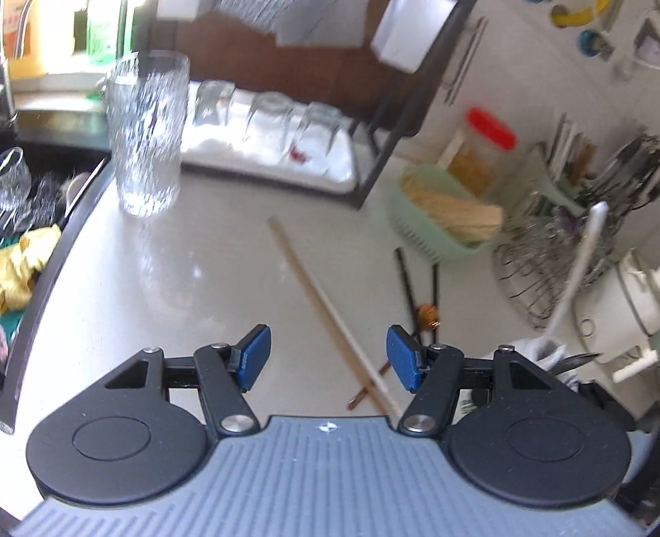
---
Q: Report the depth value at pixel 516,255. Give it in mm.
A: 503
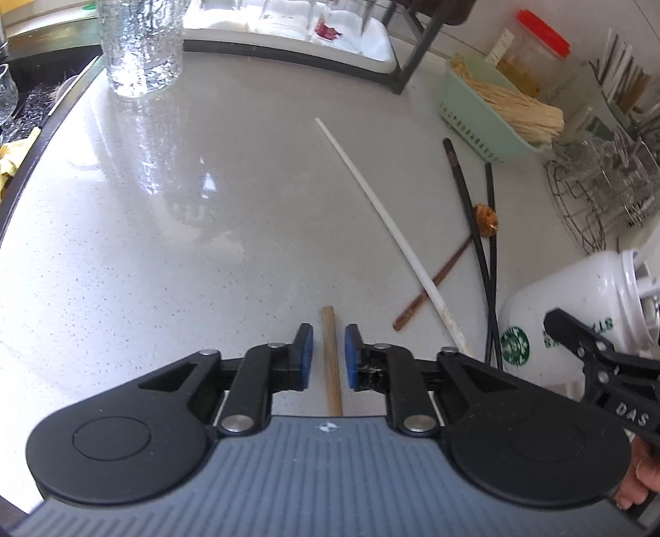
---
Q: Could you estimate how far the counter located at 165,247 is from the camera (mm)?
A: 176
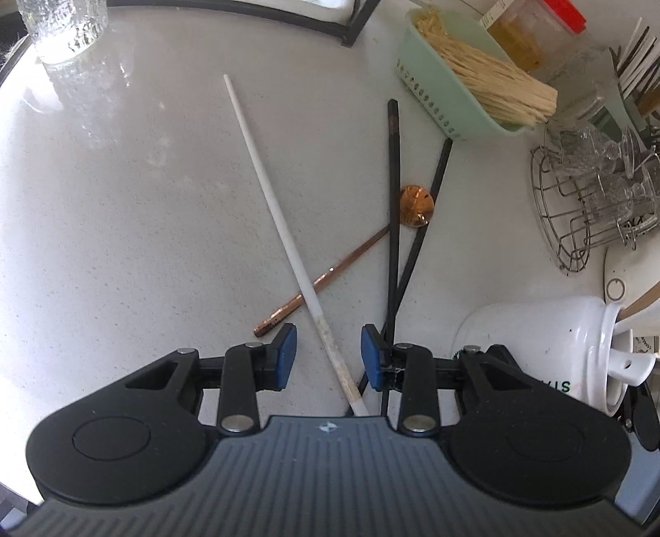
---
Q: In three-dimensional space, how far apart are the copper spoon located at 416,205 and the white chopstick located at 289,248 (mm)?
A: 97
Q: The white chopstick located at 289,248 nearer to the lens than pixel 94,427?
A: no
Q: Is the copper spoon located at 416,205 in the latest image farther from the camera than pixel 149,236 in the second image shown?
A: yes
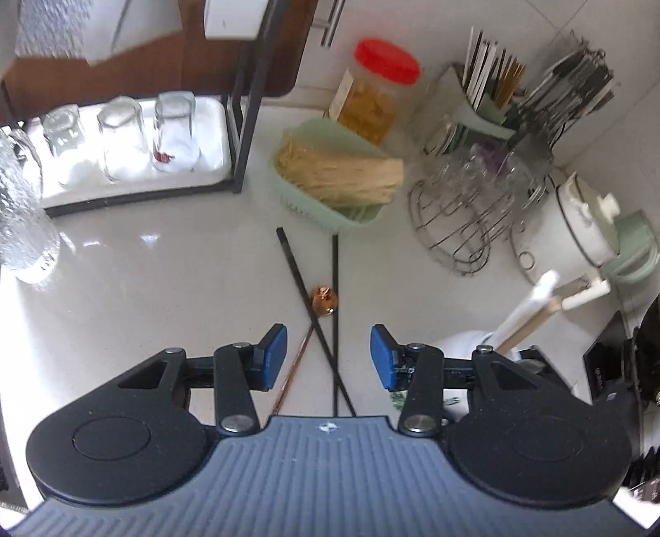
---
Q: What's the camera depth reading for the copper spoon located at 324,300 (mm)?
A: 329
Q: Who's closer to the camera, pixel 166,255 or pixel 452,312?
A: pixel 166,255
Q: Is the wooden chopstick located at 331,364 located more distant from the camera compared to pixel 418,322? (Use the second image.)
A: no
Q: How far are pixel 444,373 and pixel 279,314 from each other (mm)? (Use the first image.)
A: 225
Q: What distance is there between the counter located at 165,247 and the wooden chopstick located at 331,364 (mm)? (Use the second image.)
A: 127
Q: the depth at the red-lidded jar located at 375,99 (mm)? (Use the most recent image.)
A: 377
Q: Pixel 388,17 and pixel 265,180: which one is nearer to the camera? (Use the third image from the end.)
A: pixel 265,180
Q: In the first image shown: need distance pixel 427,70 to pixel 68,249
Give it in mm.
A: 419
